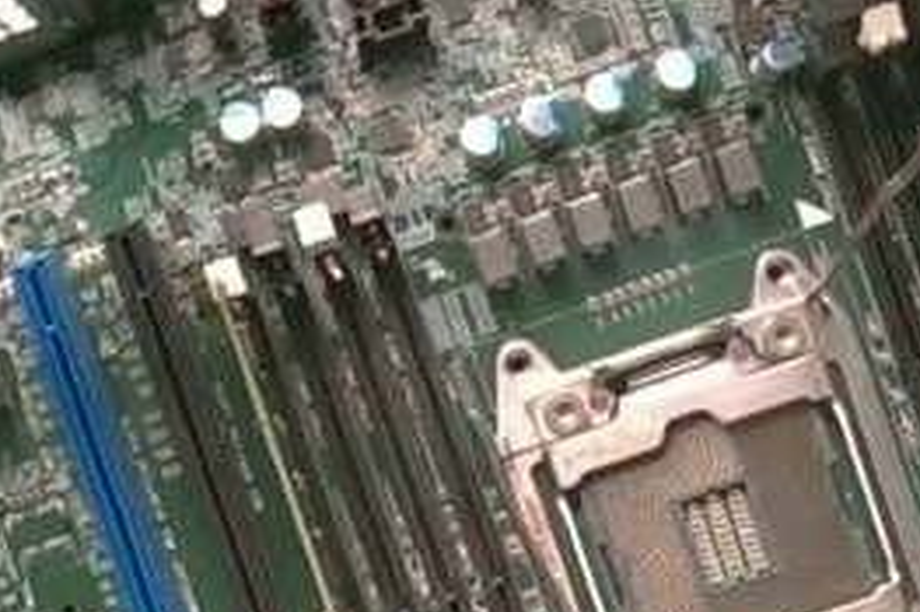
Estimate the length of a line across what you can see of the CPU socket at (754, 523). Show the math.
Real span ≈ 7.7 cm
Edges: (548, 596), (904, 471)
Span in the image = √((904 - 548)² + (596 - 471)²) = 377 px
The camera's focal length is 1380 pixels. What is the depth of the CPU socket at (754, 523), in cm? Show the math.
Depth = focal length × real span / span in the image = 1380 × 7.7 / 377 = 28.2 cm
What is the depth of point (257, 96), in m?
0.28
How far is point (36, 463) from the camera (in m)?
0.29
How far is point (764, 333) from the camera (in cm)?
27.4
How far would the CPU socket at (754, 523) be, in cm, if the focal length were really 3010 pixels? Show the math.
Depth = focal length × real span / span in the image = 3010 × 7.7 / 377 = 61.5 cm
